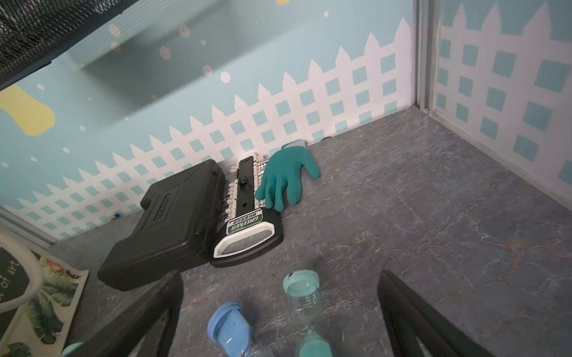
how much do we shift the wrist sideways to center the fingers on the green glove
0.4 cm to the left.
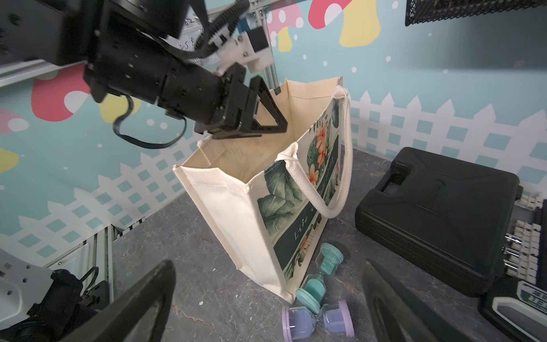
how much do we shift the wrist sideways to center the fingers on the canvas bag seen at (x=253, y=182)
1.7 cm to the left.
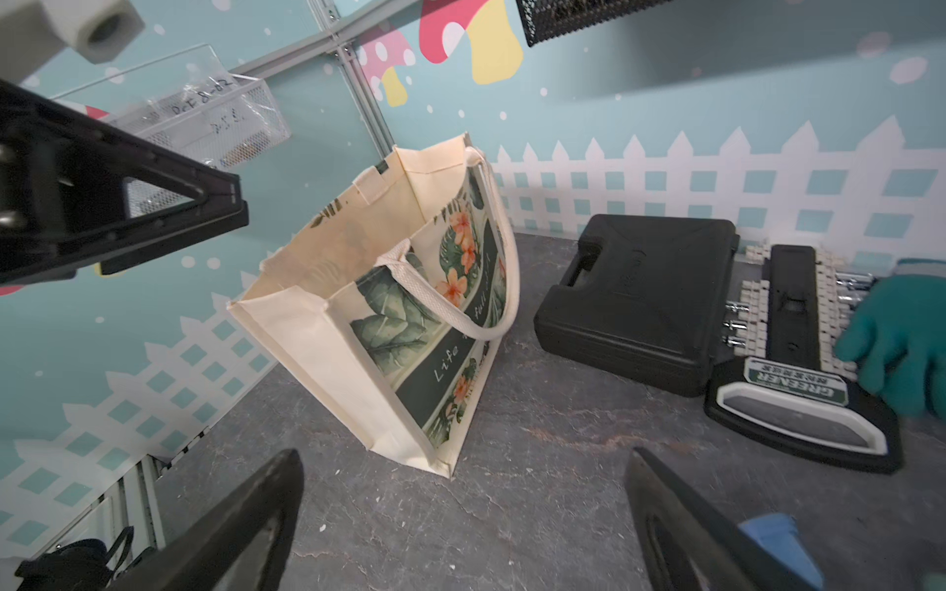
how much do we shift the wrist sideways to center the fingers on the cream canvas bag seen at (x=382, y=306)
7.2 cm to the left.
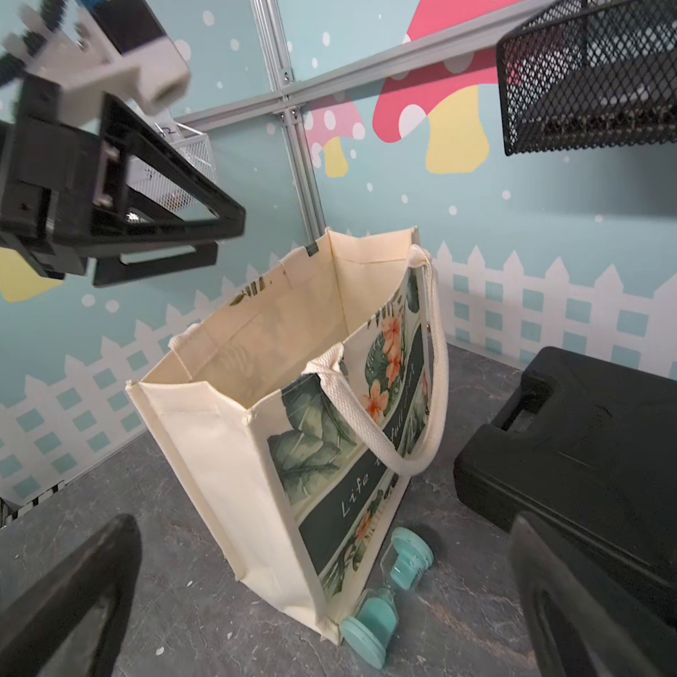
how much do we shift the wrist sideways to center the fingers on the canvas bag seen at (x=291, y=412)
2.6 cm to the left.
